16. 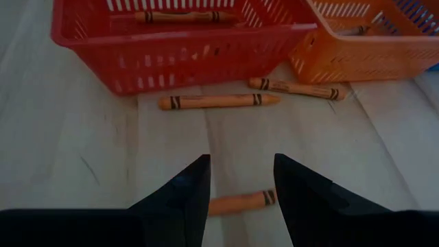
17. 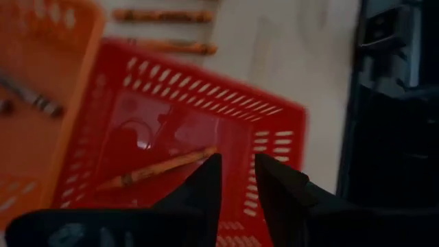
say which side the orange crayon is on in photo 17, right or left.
left
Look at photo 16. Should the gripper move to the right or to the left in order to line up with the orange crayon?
left
